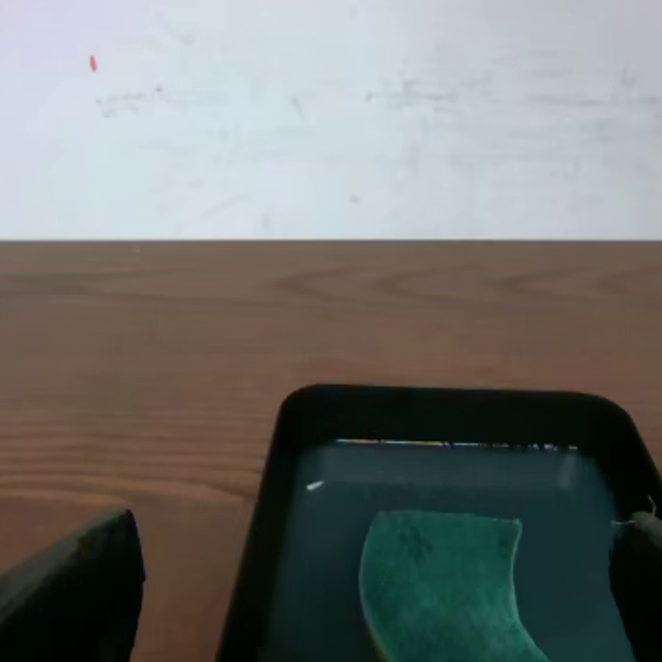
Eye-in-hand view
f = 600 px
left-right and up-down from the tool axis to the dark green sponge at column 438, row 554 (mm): right by 25 / down by 118
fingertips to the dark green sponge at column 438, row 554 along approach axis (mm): 110
